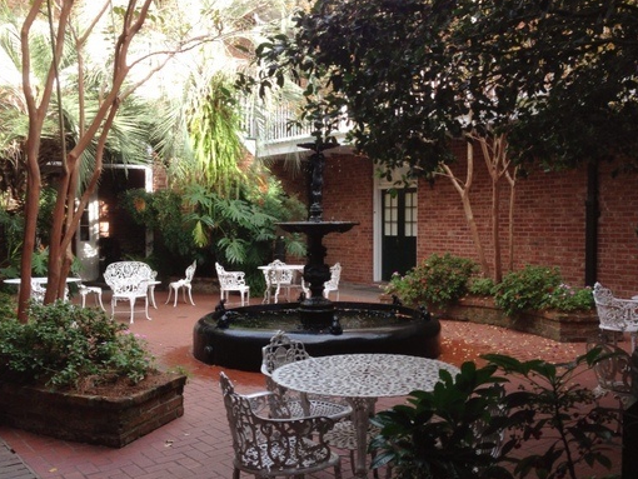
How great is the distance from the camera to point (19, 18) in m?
9.94

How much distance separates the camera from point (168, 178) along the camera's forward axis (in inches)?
531

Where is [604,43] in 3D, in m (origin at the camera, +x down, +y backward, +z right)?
(-1.28, -4.31, 1.87)

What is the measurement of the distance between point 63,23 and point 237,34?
4.40 meters

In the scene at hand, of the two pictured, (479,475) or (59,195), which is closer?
(479,475)

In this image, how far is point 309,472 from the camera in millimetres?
3258

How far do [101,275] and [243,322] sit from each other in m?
8.42

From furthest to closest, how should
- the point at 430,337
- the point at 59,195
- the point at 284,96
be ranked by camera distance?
the point at 284,96 → the point at 430,337 → the point at 59,195

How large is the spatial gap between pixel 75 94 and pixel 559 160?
8188 millimetres

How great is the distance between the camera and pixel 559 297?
29.6 feet

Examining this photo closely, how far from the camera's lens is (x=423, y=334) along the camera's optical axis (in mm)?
7168

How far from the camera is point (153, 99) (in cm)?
1248

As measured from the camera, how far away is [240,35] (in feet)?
34.5

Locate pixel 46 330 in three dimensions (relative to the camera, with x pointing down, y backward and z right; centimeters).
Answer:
(70, -501, -207)

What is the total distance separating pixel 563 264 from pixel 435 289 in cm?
290

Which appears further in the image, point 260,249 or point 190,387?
point 260,249

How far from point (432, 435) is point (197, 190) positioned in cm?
1167

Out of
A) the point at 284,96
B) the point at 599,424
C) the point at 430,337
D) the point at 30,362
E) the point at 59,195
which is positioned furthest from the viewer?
the point at 284,96

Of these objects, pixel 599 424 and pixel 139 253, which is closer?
pixel 599 424

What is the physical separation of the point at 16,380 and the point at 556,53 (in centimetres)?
461

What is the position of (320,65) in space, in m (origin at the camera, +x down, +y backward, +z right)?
(-1.29, -4.91, 0.01)

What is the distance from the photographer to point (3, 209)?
12.4m

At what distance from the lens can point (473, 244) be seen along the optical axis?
44.3 ft
